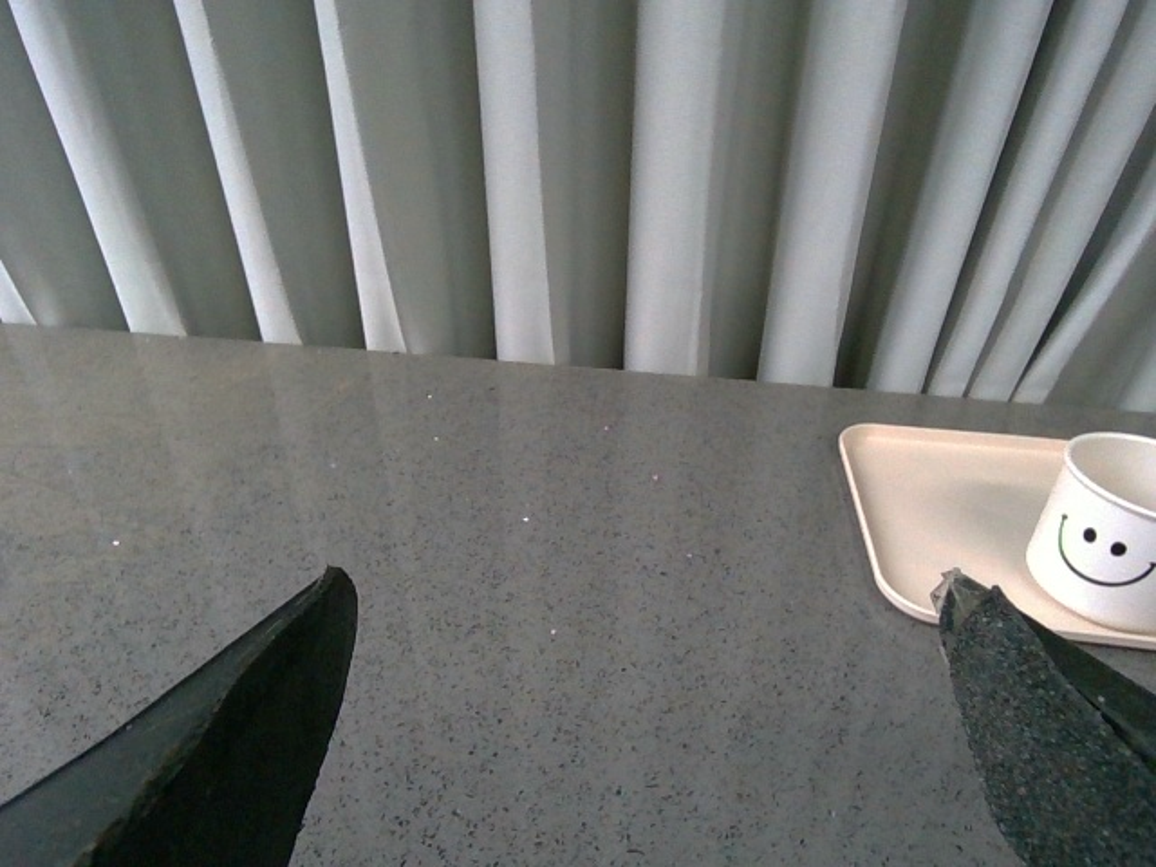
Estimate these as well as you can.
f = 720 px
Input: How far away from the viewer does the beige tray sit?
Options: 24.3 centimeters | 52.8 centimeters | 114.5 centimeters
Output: 52.8 centimeters
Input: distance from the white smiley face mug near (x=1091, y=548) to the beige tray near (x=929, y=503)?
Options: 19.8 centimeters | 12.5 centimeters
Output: 12.5 centimeters
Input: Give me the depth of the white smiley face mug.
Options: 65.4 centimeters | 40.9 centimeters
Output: 40.9 centimeters
